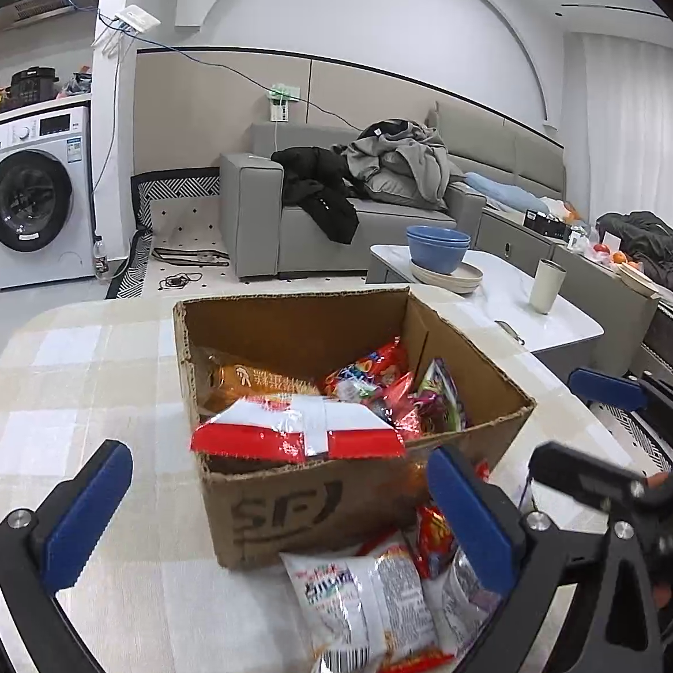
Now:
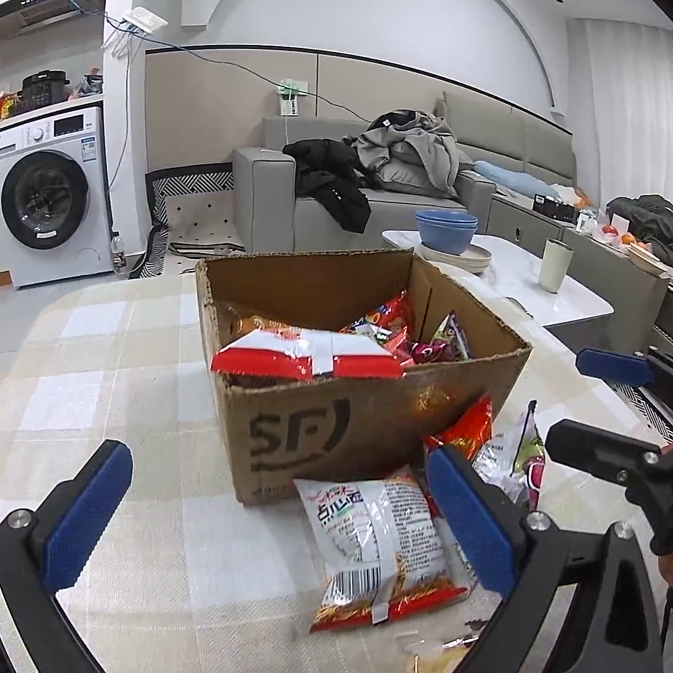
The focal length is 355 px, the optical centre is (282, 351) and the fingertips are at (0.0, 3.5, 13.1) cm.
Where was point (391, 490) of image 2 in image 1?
[382, 566]
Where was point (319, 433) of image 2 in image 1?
[308, 510]
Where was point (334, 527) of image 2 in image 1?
[322, 606]
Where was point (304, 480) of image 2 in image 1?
[291, 554]
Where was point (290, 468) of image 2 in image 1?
[276, 540]
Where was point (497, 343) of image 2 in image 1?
[498, 401]
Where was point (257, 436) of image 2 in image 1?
[240, 517]
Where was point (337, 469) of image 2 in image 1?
[326, 536]
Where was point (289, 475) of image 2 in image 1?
[274, 547]
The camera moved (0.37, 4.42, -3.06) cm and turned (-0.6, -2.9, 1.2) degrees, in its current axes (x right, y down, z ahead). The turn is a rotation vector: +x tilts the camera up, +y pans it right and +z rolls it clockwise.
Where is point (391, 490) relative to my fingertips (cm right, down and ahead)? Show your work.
Same point in image 1: (382, 566)
Lens distortion: too large to triangulate
Estimated depth ≈ 23.3 cm
Right of the camera ≈ 7.9 cm
Down from the camera ≈ 10.0 cm
Offset = (right, down, depth) - fingertips = (7.9, 10.0, 23.3) - (0.0, 3.5, 13.1) = (7.9, 6.5, 10.2) cm
Between the fingers? no
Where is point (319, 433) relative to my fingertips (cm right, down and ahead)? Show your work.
Same point in image 1: (308, 510)
Lens distortion: too large to triangulate
Estimated depth ≈ 22.4 cm
Right of the camera = (x - centre x) × depth / focal length = (319 - 282) × 22.4 / 355 = 2.3 cm
Down from the camera = (y - centre y) × depth / focal length = (433 - 351) × 22.4 / 355 = 5.2 cm
Offset = (right, down, depth) - fingertips = (2.3, 5.2, 22.4) - (0.0, 3.5, 13.1) = (2.3, 1.7, 9.3) cm
Between the fingers? no
